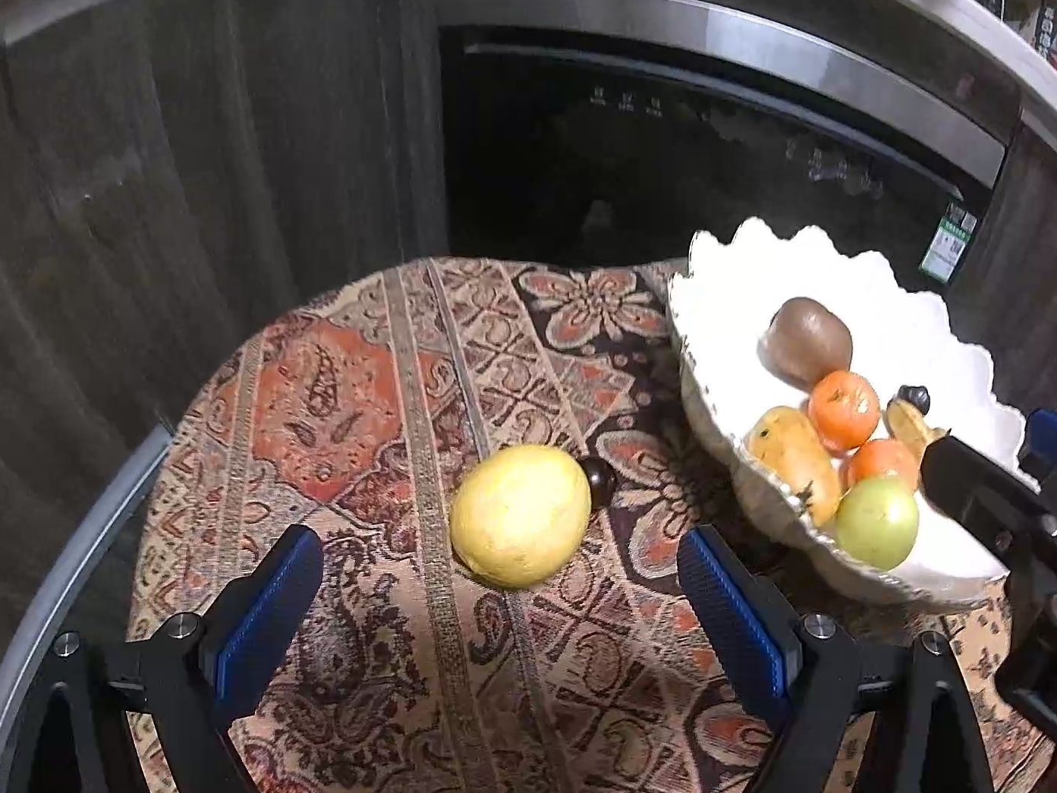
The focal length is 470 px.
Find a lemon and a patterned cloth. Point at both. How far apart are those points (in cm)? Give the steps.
Lemon: pixel (520, 513), depth ≈ 16.6 cm
Patterned cloth: pixel (439, 719), depth ≈ 15.3 cm
Offset in the image plane ≈ 9.1 cm
Depth offset = 16.6 - 15.3 = 1.3 cm
Straight-line distance = √(offset in the image plane² + depth offset²) = √(9.1² + 1.3²) = 9.2 cm
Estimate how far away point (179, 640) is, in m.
0.062
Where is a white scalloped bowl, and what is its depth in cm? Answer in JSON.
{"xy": [731, 290], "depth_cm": 27.3}
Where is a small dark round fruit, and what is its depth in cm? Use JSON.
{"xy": [600, 475], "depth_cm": 20.7}
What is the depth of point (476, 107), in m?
0.425
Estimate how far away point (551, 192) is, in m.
0.471
